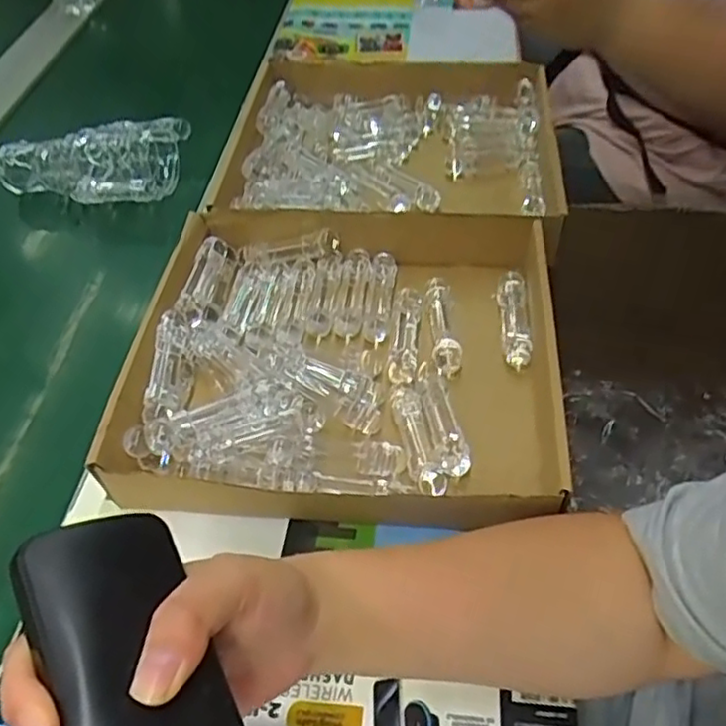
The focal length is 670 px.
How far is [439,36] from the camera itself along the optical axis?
40.48 inches

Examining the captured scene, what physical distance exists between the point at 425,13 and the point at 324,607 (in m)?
0.946

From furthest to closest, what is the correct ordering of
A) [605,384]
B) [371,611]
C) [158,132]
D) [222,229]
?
[605,384] → [158,132] → [222,229] → [371,611]

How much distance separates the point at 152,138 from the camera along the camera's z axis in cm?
73.1

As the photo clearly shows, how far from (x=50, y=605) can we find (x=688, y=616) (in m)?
0.291

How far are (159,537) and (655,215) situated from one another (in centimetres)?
71.0

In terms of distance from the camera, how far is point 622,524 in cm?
37.5

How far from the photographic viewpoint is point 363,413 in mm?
500

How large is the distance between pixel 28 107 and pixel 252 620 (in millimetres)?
1048

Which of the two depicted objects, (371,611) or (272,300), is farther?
(272,300)

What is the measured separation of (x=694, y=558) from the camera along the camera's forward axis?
0.329m

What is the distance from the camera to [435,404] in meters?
0.512

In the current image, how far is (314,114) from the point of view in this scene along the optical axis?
2.484ft

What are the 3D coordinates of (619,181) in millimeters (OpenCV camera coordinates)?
(325, -230, 852)

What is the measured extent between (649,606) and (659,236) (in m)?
0.554

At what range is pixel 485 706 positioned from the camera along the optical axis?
0.378m

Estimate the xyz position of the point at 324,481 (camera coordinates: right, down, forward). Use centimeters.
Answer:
(-2.6, 8.0, 45.6)

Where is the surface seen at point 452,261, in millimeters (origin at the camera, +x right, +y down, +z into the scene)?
(82, -92, 610)

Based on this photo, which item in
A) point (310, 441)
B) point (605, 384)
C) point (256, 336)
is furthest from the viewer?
point (605, 384)

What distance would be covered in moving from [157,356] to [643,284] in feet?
2.024

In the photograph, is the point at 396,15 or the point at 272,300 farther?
the point at 396,15

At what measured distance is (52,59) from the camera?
3.470 ft

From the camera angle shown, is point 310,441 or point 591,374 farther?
point 591,374
